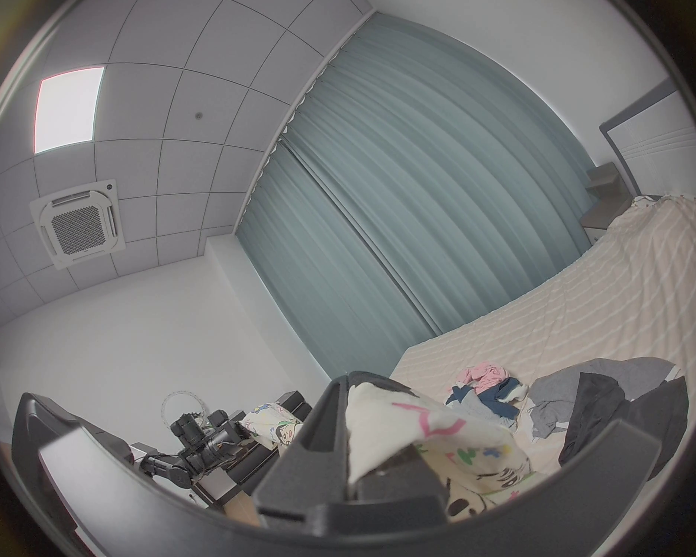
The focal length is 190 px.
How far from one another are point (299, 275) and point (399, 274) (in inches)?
45.20

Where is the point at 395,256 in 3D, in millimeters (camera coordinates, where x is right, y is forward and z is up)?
(380, 1503, 172)

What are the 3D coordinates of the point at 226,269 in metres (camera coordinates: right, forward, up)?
(-1.628, 2.306, 0.115)

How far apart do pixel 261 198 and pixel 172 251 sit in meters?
1.452

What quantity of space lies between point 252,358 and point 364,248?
198.3cm

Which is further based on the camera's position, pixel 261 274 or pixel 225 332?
pixel 261 274

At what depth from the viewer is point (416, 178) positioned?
1249 mm

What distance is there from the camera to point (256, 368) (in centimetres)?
218.7

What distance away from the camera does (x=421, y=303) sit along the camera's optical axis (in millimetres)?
1481

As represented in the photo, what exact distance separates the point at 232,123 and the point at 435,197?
191.2 cm

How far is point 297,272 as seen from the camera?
2142mm

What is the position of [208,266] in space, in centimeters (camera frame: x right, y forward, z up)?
(-210.8, 249.8, 17.9)

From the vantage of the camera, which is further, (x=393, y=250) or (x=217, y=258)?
(x=217, y=258)

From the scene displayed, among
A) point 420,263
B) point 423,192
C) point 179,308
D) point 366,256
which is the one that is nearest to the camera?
point 423,192

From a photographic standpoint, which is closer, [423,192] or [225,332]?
[423,192]

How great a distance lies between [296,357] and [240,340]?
2.565 ft

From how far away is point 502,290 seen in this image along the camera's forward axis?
3.725 ft

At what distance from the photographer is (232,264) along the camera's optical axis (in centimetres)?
240.6

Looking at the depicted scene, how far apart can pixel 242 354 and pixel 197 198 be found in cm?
196.9

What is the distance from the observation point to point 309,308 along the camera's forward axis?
7.180 feet

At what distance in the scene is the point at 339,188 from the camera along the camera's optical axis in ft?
5.223

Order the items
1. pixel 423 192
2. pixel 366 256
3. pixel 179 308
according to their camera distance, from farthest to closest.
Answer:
pixel 179 308 > pixel 366 256 > pixel 423 192

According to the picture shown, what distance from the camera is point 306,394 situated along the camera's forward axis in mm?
2084
